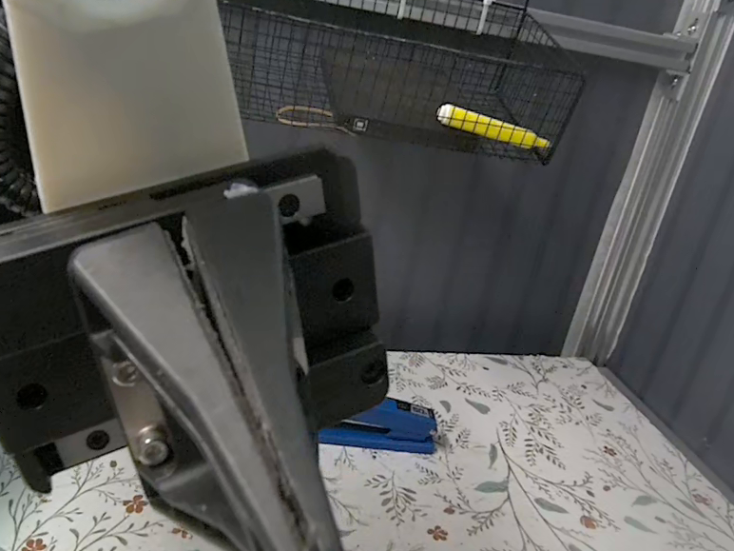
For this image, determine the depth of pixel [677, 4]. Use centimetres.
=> 77.4 centimetres
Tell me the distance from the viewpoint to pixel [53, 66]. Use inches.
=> 5.3 inches
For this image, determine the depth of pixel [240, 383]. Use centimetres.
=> 11.4 centimetres
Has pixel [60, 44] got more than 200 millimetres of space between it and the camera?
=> no
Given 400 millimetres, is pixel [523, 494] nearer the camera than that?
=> no
